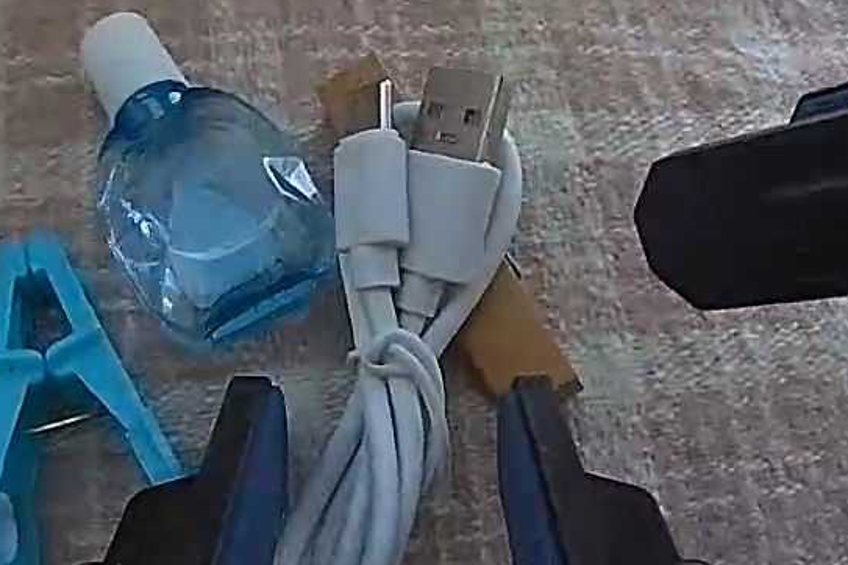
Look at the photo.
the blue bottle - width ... 29 mm
